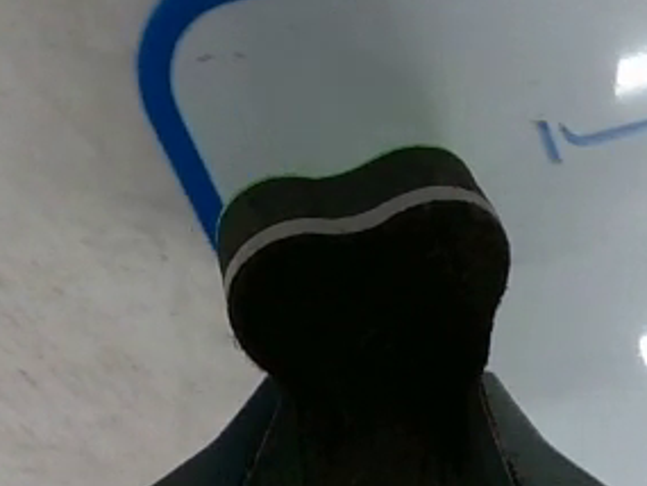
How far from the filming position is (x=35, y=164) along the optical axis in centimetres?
17.0

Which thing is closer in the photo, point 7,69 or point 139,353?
point 7,69

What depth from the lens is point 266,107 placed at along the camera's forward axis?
0.155 metres

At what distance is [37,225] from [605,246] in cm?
10.8

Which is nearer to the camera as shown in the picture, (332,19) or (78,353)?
(332,19)

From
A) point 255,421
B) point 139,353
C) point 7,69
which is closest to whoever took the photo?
point 255,421

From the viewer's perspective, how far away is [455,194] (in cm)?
12.1

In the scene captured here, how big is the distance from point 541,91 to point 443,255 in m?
0.038

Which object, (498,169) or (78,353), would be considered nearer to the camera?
(498,169)

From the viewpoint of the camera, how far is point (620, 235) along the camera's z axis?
0.155 m

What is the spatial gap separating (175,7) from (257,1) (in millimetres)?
14

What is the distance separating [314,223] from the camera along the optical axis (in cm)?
12.3

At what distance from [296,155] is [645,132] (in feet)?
0.198

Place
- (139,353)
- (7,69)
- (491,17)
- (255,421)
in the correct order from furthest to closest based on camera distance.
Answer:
(139,353), (7,69), (491,17), (255,421)

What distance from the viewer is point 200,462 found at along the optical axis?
0.101m

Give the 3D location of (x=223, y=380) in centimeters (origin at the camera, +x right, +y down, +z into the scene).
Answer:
(-2.2, 3.0, 19.7)

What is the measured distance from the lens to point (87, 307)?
189 mm

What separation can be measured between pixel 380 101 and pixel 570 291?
2.02 inches

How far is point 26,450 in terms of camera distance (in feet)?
0.722

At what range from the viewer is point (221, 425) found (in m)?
0.205

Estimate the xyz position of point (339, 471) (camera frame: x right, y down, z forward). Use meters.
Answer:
(0.003, 0.036, 0.140)

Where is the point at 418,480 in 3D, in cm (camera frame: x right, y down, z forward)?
(1.5, 3.8, 14.2)
